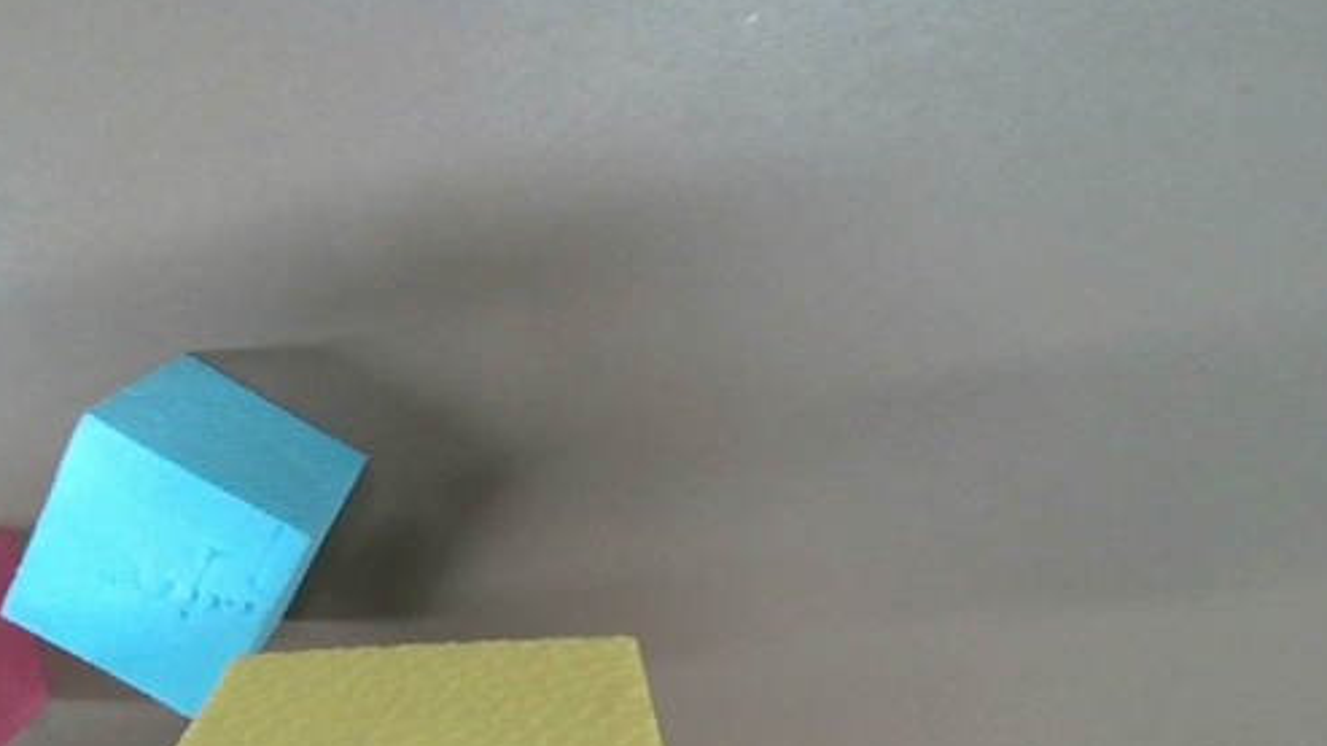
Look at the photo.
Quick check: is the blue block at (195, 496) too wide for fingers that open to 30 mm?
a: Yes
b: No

a: Yes

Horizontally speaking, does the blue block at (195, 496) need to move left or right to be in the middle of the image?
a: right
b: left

a: right

